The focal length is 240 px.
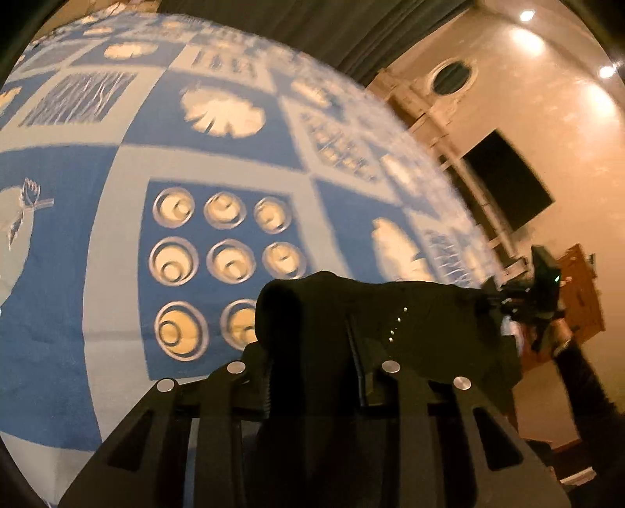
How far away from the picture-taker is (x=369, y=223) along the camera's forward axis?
1.049 feet

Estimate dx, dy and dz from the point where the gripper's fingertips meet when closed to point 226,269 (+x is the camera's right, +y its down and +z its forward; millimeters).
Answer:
(-62, -29, 38)

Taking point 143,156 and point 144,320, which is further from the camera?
point 143,156

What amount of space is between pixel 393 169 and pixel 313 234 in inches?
16.25

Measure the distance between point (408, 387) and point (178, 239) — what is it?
16.8 cm

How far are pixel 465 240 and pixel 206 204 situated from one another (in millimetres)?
742

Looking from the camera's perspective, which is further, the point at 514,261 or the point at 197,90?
the point at 514,261

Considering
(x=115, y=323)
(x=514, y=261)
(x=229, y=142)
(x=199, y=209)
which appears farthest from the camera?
(x=514, y=261)

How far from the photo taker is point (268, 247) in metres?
0.20

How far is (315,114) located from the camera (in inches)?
17.58

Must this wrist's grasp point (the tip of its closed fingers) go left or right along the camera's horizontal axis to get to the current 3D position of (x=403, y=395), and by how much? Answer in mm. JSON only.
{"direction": "right", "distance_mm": 28}

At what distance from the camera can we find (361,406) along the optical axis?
0.06 m

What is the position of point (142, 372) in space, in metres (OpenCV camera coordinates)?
(-0.098, 0.063, 0.102)

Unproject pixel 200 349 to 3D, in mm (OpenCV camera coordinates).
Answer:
(-69, 54, 130)

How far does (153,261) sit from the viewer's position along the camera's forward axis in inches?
5.44

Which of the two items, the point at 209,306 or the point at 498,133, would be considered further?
the point at 498,133

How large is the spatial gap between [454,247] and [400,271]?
328 mm

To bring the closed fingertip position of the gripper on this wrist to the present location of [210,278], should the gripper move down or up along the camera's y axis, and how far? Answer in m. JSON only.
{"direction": "up", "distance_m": 0.024}

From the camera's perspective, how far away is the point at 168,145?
19.0cm

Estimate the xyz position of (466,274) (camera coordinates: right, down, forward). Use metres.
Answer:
(0.375, 0.028, 0.495)

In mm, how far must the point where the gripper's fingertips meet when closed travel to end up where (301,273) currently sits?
81

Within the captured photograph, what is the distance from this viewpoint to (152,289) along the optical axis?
12.9 centimetres

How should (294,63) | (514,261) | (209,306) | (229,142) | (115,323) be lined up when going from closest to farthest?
(115,323) → (209,306) → (229,142) → (294,63) → (514,261)

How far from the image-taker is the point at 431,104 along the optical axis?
2150 millimetres

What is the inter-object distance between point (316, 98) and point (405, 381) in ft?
2.16

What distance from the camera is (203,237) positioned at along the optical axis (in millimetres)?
170

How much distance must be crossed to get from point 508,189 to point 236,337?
7.284ft
